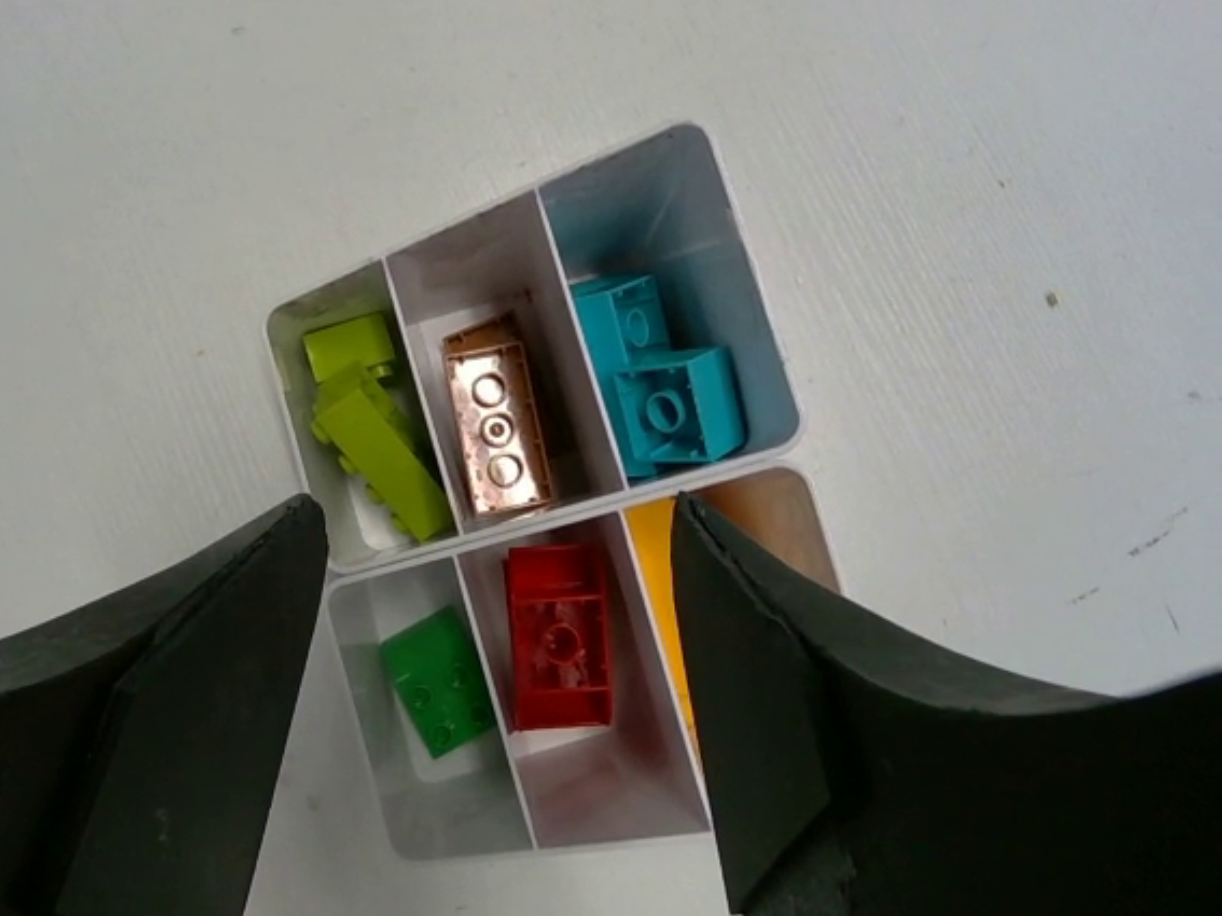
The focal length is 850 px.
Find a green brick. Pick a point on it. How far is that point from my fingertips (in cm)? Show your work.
Where the fingertips would meet: pixel (497, 518), depth ≈ 14.9 cm
Green brick: pixel (429, 658), depth ≈ 32.4 cm
Ahead = object depth - fingertip depth = 32.4 - 14.9 = 17.5 cm
Right of the fingertips ≈ -3.3 cm
Down from the fingertips ≈ 7.3 cm
Total distance = √(ahead² + right² + down²) = √(17.5² + (-3.3)² + 7.3²) = 19.2 cm
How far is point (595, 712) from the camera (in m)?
0.288
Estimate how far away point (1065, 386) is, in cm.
36.3
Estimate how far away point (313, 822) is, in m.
0.337
